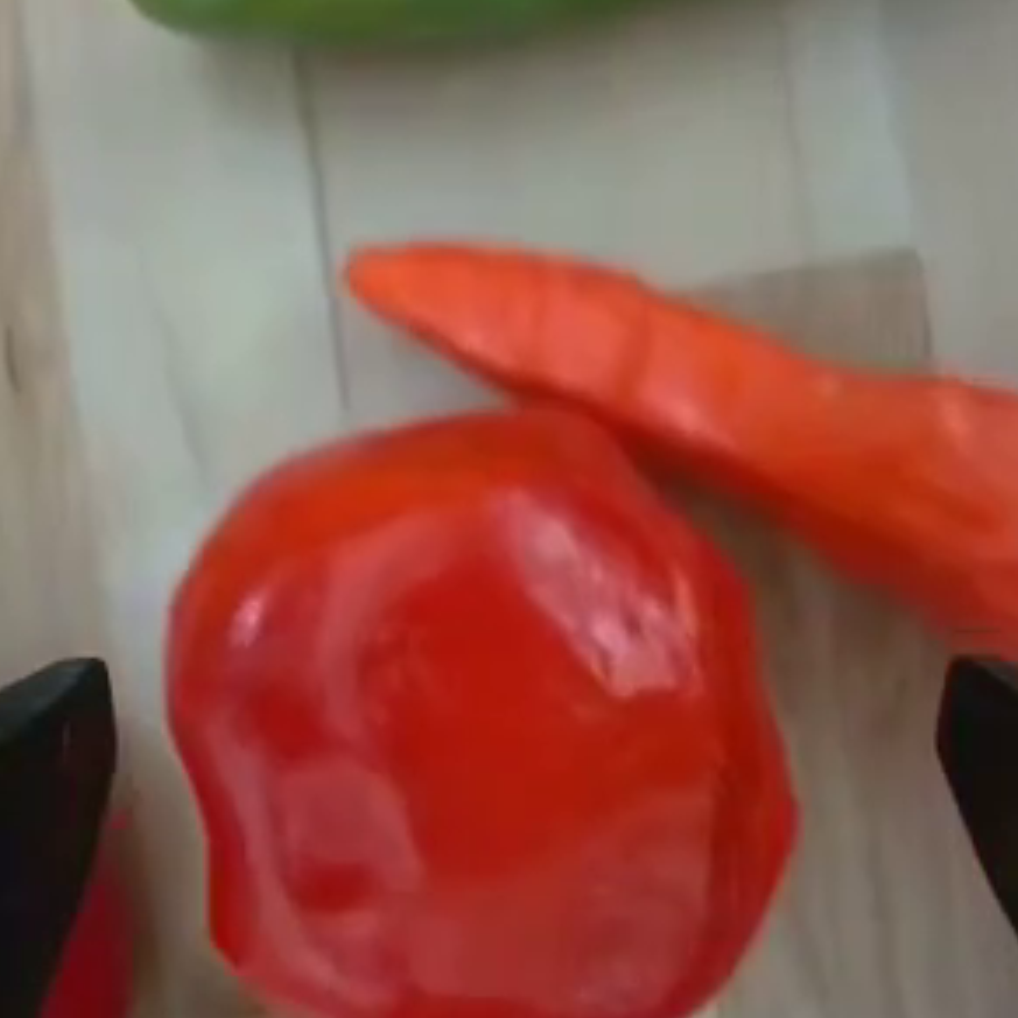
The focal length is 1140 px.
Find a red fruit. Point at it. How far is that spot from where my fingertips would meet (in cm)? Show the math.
Where the fingertips would meet: at (529, 718), depth ≈ 11.0 cm
Red fruit: at (477, 736), depth ≈ 12.7 cm
Ahead = object depth − fingertip depth = 12.7 − 11.0 = 1.7 cm
Right of the fingertips ≈ -0.4 cm
Down from the fingertips ≈ 0.5 cm
Total distance = √(ahead² + right² + down²) = √(1.7² + (-0.4)² + 0.5²) = 1.8 cm
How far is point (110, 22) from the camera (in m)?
0.184
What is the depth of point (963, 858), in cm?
17.0
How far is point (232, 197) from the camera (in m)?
0.182
